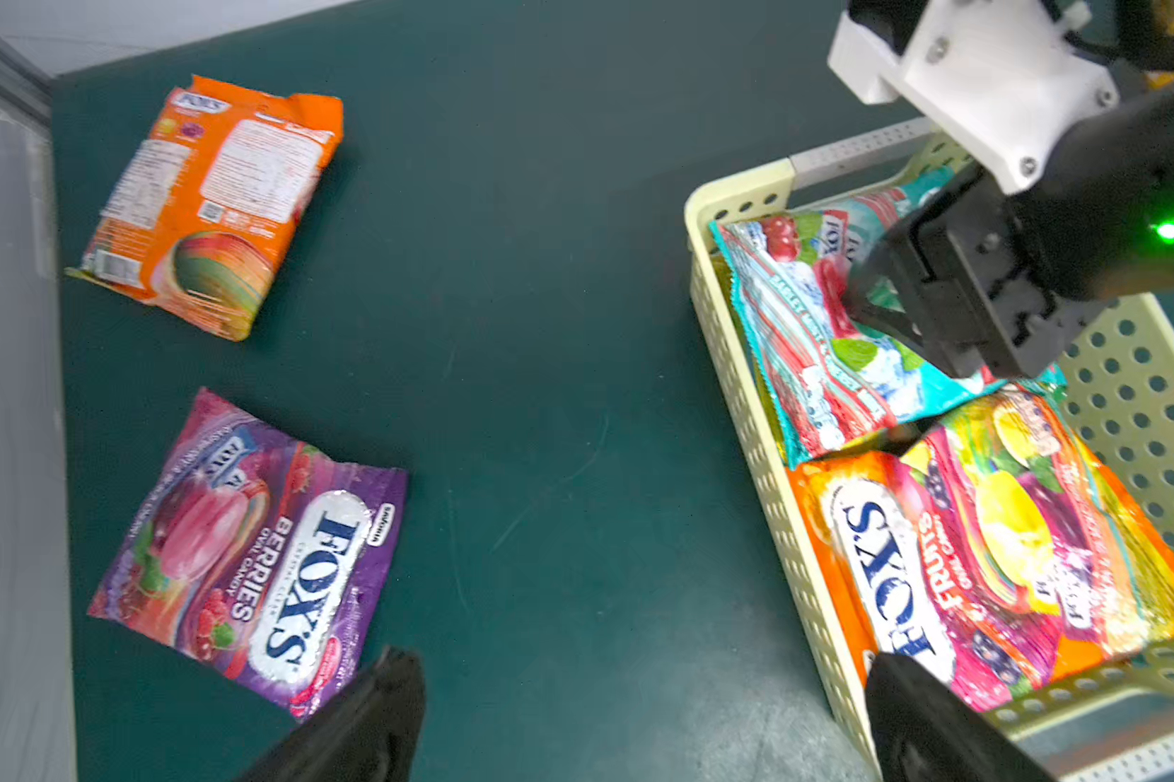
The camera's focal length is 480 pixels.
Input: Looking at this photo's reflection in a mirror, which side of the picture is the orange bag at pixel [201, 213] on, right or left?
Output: right
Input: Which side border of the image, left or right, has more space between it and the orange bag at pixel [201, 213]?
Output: right
